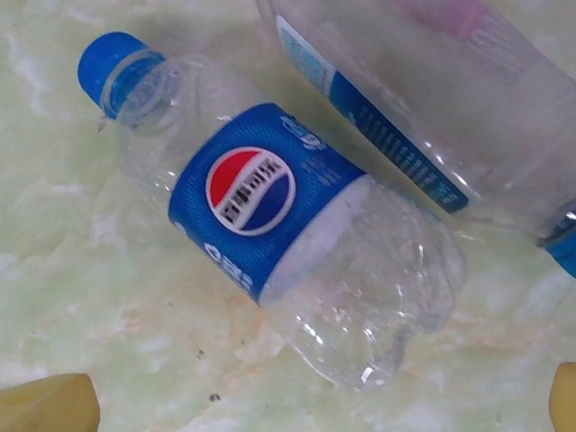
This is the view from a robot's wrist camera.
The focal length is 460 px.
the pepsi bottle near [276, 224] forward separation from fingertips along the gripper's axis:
1.9 in
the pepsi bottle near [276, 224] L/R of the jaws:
left
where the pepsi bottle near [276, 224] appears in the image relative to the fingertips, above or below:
above
